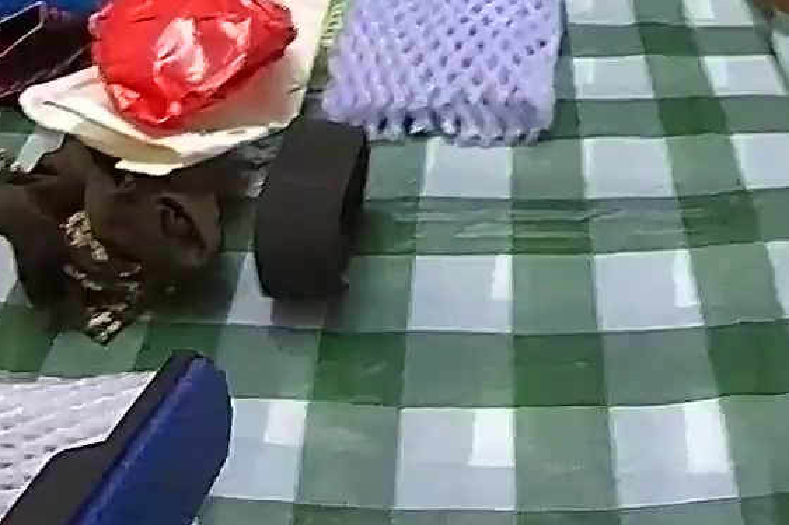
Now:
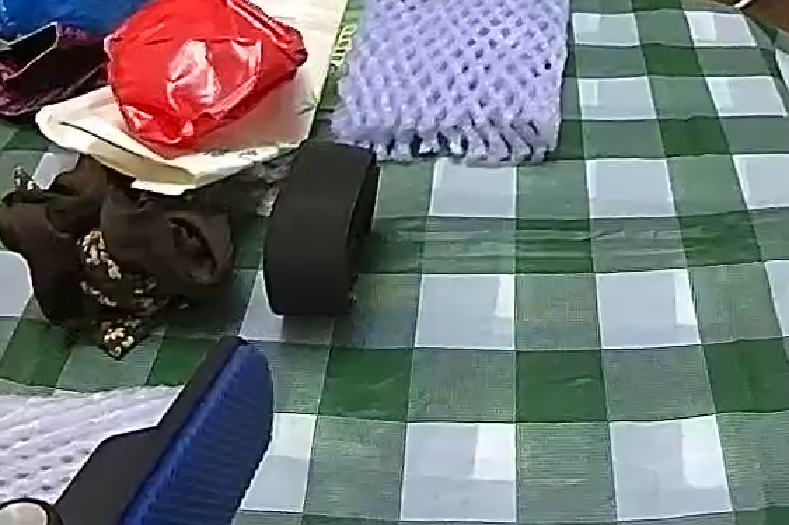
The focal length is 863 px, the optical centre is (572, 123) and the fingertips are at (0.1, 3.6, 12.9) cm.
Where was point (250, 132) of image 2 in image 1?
[238, 111]
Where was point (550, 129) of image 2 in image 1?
[545, 108]
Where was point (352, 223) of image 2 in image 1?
[343, 203]
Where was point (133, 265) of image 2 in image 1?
[119, 247]
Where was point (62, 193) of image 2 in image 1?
[46, 175]
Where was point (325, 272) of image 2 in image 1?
[316, 254]
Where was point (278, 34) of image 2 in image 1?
[267, 11]
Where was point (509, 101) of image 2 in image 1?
[503, 79]
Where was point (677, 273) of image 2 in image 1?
[677, 254]
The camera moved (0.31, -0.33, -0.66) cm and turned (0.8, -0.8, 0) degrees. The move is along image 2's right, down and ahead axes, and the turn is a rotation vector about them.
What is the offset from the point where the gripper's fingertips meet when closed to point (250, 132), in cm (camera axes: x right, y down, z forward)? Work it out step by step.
Same point in image 1: (238, 111)
Lens distortion: too large to triangulate
Depth by eye ≈ 31.1 cm
Right of the camera ≈ -12.2 cm
Down from the camera ≈ 0.3 cm
Offset = (right, down, depth) − fingertips = (-12.2, 0.3, 31.1) − (0.1, 3.6, 12.9) = (-12.3, -3.3, 18.2) cm
Between the fingers? no
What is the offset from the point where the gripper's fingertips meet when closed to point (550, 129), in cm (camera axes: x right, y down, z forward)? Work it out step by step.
Same point in image 1: (545, 108)
Lens distortion: small
Corrected for the turn = (545, 108) rotated by (-0.8, 0.8, 0) degrees = (557, 120)
Shift in y = 120 − 129 = -9 px, too small to triangulate
Depth by eye ≈ 32.9 cm
Right of the camera = (x − centre x) × depth / focal length = (550 − 572) × 32.9 / 863 = -0.8 cm
Down from the camera = (y − centre y) × depth / focal length = (129 − 123) × 32.9 / 863 = 0.2 cm
Offset = (right, down, depth) − fingertips = (-0.8, 0.2, 32.9) − (0.1, 3.6, 12.9) = (-0.9, -3.4, 20.0) cm
Between the fingers? no
